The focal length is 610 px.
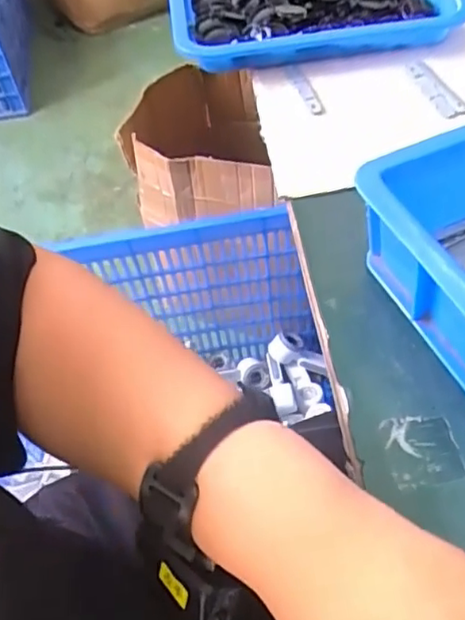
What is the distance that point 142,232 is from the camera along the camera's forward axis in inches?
40.83

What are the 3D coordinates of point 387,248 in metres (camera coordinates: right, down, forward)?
(0.120, -0.046, 0.464)

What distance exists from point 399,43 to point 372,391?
450 mm

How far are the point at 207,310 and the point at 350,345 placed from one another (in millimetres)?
803

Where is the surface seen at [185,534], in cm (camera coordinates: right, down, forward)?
(-2.2, 10.6, 28.0)

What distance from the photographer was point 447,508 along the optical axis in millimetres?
352

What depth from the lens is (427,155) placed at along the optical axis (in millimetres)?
432

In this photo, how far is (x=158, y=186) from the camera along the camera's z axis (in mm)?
1171

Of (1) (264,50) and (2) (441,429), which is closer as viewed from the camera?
(2) (441,429)

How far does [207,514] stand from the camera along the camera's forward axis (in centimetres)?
27.1

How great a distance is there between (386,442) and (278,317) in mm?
882

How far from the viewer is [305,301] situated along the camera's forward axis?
1227 millimetres

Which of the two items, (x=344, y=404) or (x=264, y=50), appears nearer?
(x=344, y=404)

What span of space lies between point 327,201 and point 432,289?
0.191 meters

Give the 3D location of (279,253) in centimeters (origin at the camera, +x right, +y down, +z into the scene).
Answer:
(8.8, -10.0, 112.2)

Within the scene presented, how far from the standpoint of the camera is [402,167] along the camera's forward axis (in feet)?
1.423

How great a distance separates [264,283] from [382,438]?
0.807 m

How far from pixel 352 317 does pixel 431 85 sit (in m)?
0.290

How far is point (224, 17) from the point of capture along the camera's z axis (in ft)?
2.375

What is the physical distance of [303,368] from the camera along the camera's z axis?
126.9 cm
